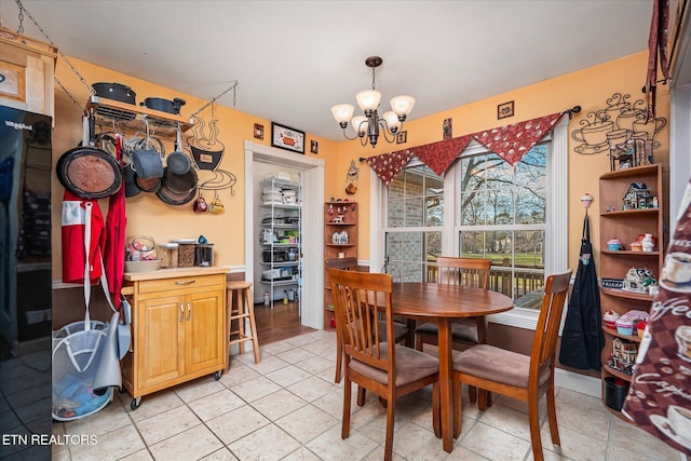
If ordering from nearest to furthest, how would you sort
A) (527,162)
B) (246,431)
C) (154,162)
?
(246,431)
(154,162)
(527,162)

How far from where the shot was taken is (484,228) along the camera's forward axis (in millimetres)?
3014

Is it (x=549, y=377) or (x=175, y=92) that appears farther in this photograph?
(x=175, y=92)

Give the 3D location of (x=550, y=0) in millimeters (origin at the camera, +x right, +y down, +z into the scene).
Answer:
(1156, -1299, 1739)

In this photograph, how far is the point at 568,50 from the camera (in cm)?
219

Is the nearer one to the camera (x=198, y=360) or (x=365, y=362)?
(x=365, y=362)

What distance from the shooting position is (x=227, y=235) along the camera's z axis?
3.16 meters

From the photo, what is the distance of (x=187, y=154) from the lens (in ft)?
8.70

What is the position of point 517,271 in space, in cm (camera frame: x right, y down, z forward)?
(158, 38, 282)

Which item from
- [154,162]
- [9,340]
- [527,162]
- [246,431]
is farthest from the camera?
[527,162]

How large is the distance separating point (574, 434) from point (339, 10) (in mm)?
2906

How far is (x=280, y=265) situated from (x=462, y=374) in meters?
4.13

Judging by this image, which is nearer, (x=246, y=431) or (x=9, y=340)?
(x=9, y=340)

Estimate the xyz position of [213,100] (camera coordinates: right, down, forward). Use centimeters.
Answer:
(-129, -126, 299)

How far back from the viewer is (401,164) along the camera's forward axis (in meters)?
3.48

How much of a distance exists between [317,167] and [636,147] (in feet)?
10.1

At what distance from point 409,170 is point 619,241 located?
2.05 meters

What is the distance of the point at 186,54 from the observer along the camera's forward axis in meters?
2.26

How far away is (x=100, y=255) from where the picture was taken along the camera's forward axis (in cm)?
213

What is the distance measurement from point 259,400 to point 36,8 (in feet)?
9.32

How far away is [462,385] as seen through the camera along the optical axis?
8.23 feet

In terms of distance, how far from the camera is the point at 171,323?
7.54 feet

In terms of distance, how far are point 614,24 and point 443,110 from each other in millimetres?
1472
